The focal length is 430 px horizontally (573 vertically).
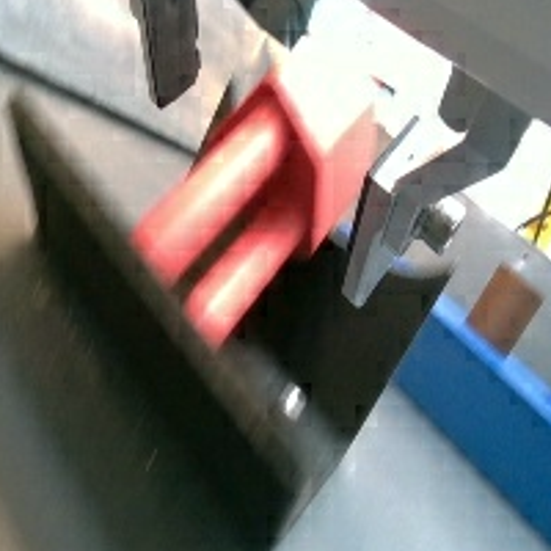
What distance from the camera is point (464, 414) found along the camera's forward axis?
30.3 centimetres

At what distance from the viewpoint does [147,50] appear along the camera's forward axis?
157 mm

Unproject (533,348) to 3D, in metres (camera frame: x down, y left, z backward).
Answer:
(0.064, -0.302, -0.534)

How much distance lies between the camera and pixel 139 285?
0.335ft

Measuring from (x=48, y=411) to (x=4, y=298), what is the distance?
34mm

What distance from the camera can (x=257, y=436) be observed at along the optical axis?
0.296ft

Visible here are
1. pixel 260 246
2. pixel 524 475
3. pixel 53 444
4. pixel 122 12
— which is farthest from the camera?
pixel 122 12

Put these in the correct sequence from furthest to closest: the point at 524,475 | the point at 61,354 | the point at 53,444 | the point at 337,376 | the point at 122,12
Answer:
the point at 122,12 → the point at 524,475 → the point at 337,376 → the point at 61,354 → the point at 53,444

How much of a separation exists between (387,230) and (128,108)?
0.302 m

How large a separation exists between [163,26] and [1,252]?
0.084 metres

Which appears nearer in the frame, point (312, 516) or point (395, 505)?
point (312, 516)

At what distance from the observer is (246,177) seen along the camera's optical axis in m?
0.129

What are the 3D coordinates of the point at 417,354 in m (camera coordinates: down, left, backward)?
(0.041, -0.099, -0.315)

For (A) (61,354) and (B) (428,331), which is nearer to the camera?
(A) (61,354)

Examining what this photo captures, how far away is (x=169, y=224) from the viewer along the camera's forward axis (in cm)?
11.4

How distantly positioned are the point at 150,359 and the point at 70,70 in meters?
0.261

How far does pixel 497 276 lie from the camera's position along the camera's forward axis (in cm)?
39.2

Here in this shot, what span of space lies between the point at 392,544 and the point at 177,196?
12.5 cm

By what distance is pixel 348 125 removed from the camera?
14.9 cm

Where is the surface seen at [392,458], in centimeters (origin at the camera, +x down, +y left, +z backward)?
(6.9, -5.8, -22.4)

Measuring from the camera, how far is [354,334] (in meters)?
0.179

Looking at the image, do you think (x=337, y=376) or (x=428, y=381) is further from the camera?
(x=428, y=381)

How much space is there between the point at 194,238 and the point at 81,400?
0.045 m
